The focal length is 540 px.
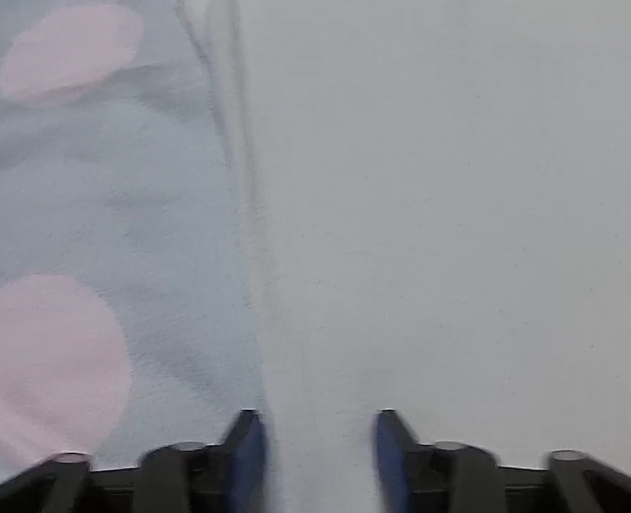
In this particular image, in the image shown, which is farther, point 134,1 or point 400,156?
point 134,1

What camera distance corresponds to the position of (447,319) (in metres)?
0.174

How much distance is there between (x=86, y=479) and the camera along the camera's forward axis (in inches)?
3.32

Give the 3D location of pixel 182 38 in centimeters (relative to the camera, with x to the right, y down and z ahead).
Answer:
(-5.9, -9.7, 22.2)

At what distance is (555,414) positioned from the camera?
16.2 centimetres

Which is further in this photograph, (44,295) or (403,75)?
(403,75)

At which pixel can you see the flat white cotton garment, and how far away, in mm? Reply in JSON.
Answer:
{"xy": [536, 173], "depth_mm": 197}

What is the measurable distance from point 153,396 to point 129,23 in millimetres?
171

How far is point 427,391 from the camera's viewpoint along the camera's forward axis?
16.5 centimetres

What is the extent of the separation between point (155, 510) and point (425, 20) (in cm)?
22.3

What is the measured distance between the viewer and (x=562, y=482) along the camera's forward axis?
0.269 ft

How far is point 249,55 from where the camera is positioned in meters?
0.217

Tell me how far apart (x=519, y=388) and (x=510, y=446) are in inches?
0.77

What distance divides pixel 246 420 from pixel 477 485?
0.218 feet

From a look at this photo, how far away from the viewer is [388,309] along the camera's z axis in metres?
0.176

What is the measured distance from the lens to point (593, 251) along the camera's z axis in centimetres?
18.4

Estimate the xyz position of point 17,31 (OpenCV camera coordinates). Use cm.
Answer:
(-15.2, -11.8, 23.2)
